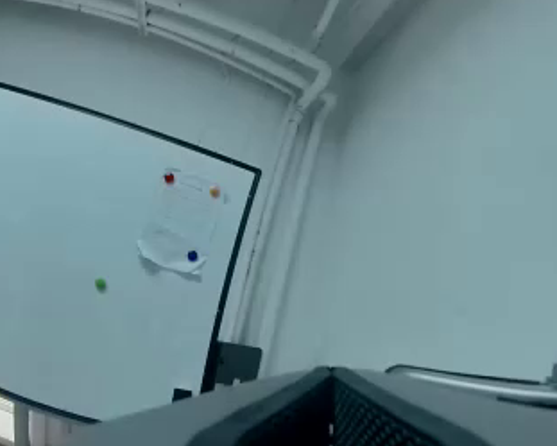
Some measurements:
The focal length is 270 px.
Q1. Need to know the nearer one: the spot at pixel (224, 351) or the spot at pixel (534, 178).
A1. Out of the spot at pixel (224, 351) and the spot at pixel (534, 178), closest to the camera is the spot at pixel (534, 178).

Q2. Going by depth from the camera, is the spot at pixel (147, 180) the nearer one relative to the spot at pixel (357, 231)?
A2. yes

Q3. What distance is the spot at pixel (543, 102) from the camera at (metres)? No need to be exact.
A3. From the lens, the spot at pixel (543, 102) is about 0.6 m away.

